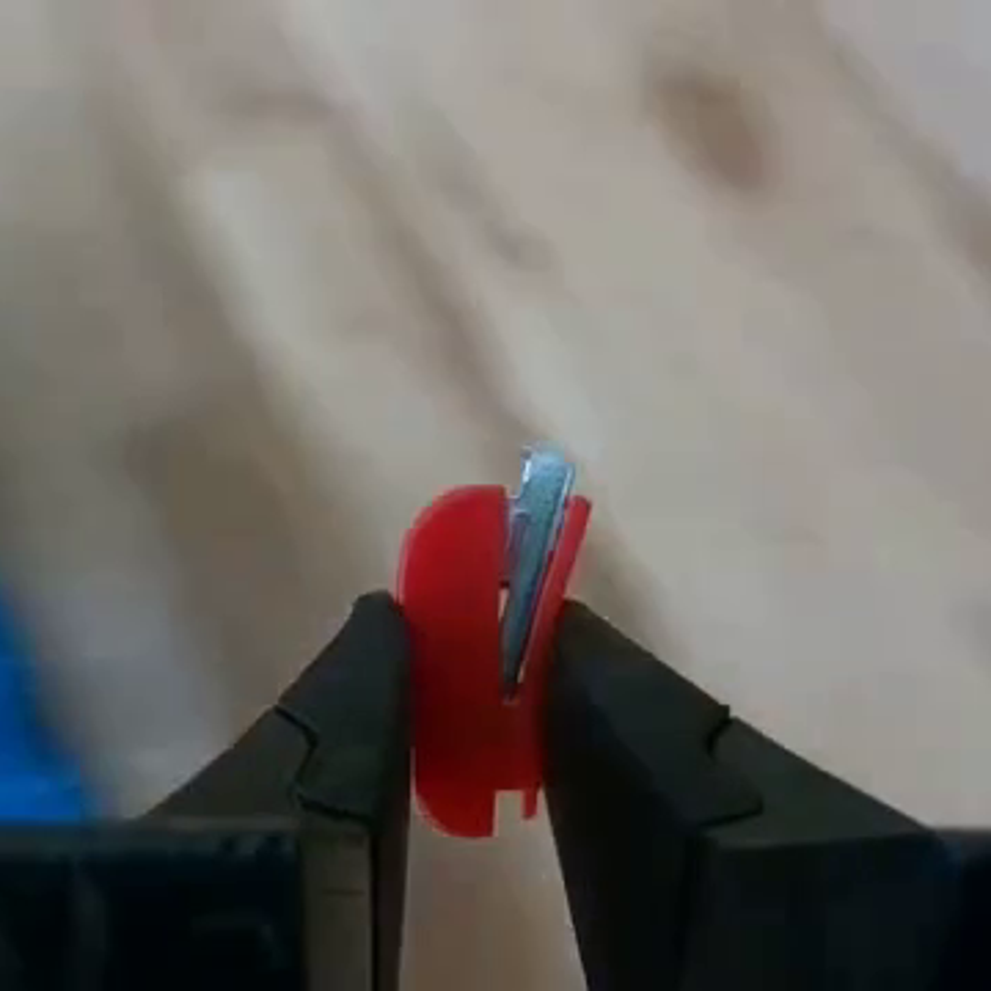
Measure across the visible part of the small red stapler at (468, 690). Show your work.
Physical size: about 3.8 cm
Opposite edges: (443, 831), (504, 489)
Size in pixels = sqrt((504 - 443)^2 + (831 - 489)^2) = 347 px
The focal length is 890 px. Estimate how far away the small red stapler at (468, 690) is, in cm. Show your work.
Distance from the camera = focal length * physical size / size in pixels = 890 * 3.8 / 347 = 9.7 cm
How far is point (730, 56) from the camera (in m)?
0.193
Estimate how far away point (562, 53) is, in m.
0.201
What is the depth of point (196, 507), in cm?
20.2
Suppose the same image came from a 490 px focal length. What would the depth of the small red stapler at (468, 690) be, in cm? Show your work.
Distance from the camera = focal length * physical size / size in pixels = 490 * 3.8 / 347 = 5.4 cm
